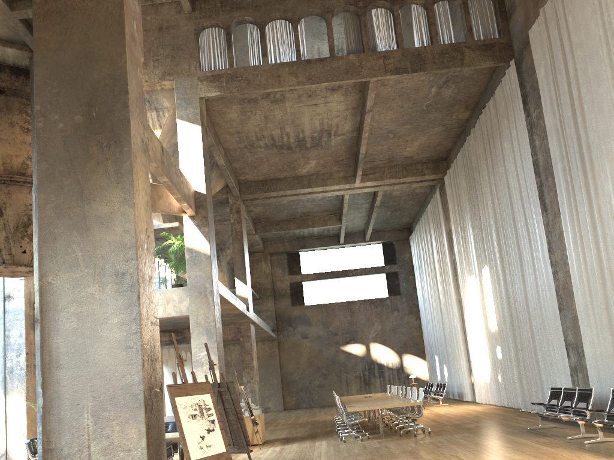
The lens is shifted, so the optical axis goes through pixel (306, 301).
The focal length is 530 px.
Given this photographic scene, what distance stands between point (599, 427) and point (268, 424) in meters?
12.6

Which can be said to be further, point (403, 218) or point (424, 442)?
point (403, 218)

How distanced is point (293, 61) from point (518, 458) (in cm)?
1071

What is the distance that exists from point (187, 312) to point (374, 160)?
10381 mm

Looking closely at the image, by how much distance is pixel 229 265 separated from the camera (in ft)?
92.1

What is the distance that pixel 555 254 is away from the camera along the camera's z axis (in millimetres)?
12043

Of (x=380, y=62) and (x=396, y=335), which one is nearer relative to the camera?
(x=380, y=62)

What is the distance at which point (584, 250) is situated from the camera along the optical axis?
34.1 ft

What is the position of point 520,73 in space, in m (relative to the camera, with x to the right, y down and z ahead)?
(5.24, -5.59, 12.94)

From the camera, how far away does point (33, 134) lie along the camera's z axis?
23.8 ft

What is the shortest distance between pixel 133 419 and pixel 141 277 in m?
1.52

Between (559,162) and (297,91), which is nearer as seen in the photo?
(559,162)

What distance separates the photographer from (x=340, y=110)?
15.9m

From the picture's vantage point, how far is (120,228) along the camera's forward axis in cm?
574

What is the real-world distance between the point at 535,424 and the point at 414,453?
3.90 meters

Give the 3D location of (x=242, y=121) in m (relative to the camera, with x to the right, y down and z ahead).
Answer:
(-1.95, -5.44, 15.92)

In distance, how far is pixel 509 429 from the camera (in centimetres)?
1127

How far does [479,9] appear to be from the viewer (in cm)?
1378

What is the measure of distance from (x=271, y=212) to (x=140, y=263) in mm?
19251

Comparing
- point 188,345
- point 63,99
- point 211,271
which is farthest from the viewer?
point 188,345

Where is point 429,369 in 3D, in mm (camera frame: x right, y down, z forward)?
(6379, 3563, 27548)

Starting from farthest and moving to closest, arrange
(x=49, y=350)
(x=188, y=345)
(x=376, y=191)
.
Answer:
(x=376, y=191) > (x=188, y=345) > (x=49, y=350)

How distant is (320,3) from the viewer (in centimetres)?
1361
